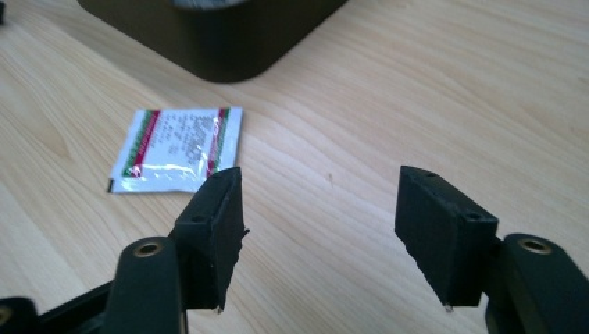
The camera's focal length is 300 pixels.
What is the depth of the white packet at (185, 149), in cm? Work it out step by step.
Real size ≈ 8.2 cm
Edges: (122, 151), (237, 149)
Apparent size = √((237 − 122)² + (151 − 149)²) = 115 px
Depth = focal length × real size ÷ apparent size = 300 × 8.2 ÷ 115 = 21.4 cm
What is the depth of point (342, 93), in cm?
23.5
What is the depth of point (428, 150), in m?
0.205
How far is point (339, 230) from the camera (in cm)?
17.9
